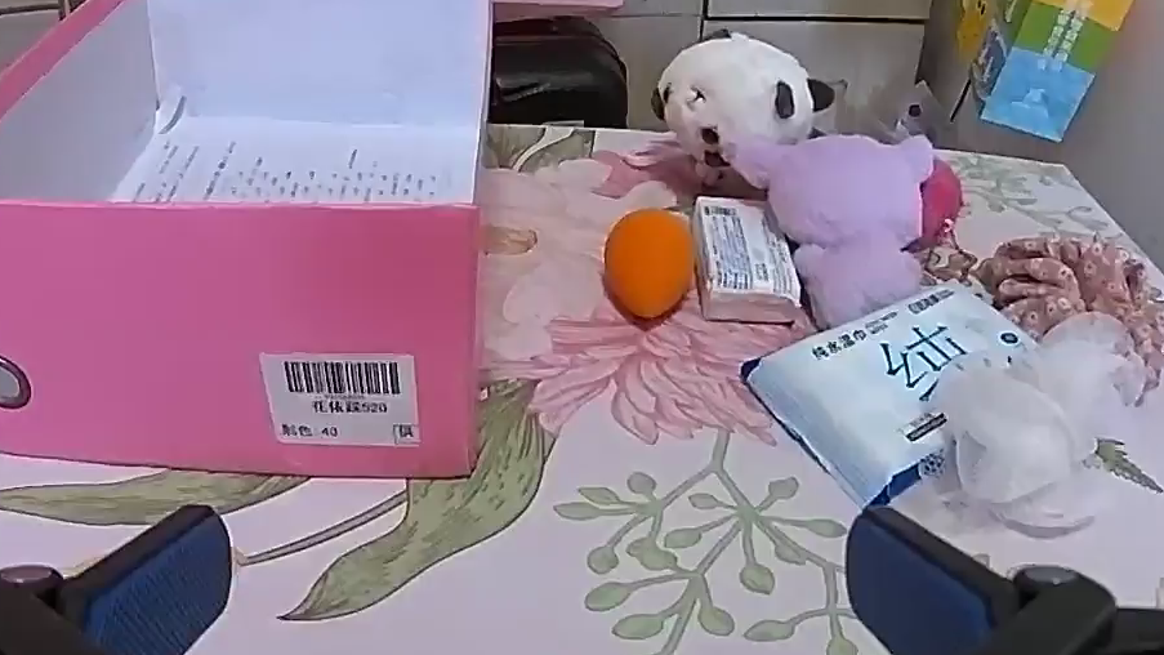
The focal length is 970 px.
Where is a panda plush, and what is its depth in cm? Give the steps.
Location: (727, 90)
Edge pixels: (670, 132), (801, 65)
Span in the image = √((801 − 670)² + (132 − 65)²) = 147 px
True span ≈ 7.4 cm
Depth = focal length × true span / span in the image = 970 × 7.4 / 147 = 48.8 cm
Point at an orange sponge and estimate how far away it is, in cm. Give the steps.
Location: (649, 254)
Edge pixels: (649, 209), (649, 319)
Span in the image = 319 − 209 = 110 px
True span ≈ 4.7 cm
Depth = focal length × true span / span in the image = 970 × 4.7 / 110 = 41.4 cm
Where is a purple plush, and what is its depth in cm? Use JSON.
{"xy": [842, 195], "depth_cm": 41.4}
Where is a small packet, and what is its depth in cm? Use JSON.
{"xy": [743, 254], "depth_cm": 41.9}
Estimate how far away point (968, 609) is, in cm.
9.4
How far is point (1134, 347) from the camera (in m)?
0.353
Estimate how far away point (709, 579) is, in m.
0.296
